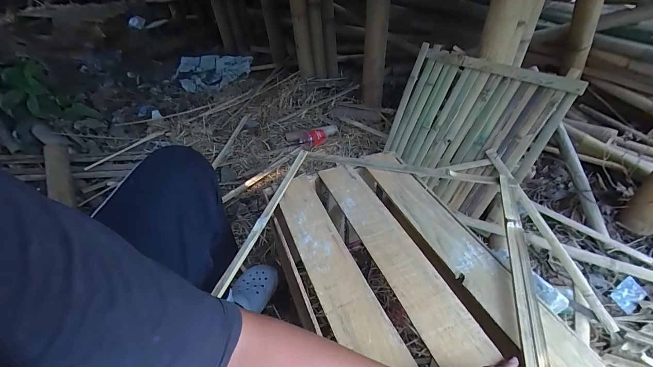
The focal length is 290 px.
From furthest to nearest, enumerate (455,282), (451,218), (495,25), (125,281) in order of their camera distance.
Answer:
(495,25) > (451,218) > (455,282) > (125,281)

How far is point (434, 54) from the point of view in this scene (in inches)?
39.96

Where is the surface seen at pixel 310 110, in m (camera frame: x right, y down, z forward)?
(-0.076, -0.357, 1.422)

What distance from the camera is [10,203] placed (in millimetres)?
197

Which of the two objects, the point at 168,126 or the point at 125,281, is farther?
the point at 168,126

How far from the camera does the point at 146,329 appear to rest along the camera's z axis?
234mm

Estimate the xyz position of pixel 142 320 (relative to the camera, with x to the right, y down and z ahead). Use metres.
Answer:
(-0.147, 0.109, 0.234)

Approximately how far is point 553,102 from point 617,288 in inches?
21.42

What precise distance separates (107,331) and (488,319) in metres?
0.504

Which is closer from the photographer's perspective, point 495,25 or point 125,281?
point 125,281

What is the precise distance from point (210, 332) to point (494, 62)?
1011 mm

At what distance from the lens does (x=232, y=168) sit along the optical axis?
1.235m

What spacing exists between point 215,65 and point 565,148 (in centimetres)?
186.1

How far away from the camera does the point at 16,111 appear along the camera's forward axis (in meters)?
1.273

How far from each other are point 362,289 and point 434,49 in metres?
0.875

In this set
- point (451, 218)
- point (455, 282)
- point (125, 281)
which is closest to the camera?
point (125, 281)

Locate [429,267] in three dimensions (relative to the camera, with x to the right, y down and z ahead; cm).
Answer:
(18.8, 15.3, 53.4)

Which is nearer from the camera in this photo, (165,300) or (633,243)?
(165,300)

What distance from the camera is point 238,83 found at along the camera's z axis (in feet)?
5.538

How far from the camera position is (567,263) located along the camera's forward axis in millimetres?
763

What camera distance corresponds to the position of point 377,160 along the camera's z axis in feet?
2.575

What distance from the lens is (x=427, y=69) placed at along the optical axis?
3.364ft

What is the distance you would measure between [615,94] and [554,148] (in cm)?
41.1
